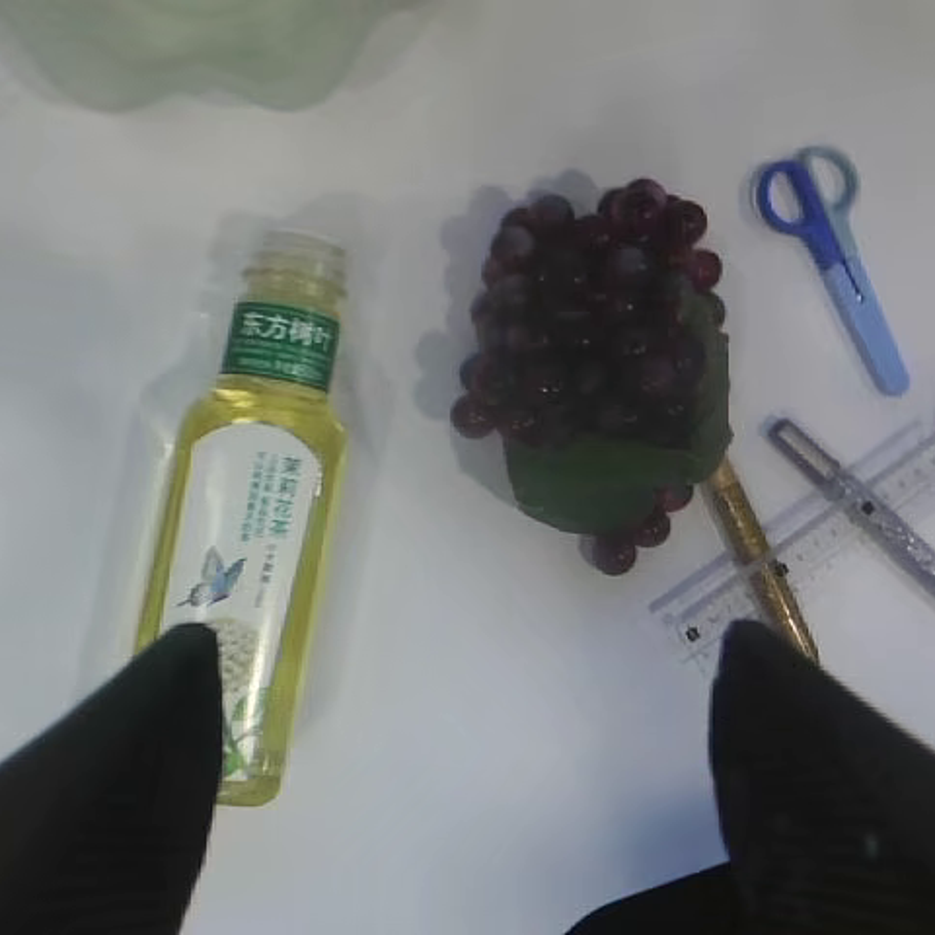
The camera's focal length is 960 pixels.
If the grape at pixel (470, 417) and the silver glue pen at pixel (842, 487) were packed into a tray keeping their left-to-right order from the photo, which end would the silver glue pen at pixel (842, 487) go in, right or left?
Right.
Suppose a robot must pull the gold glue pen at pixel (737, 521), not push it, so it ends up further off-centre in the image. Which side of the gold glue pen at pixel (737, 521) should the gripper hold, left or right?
Right.
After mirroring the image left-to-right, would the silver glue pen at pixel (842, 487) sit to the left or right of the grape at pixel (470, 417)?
Left.
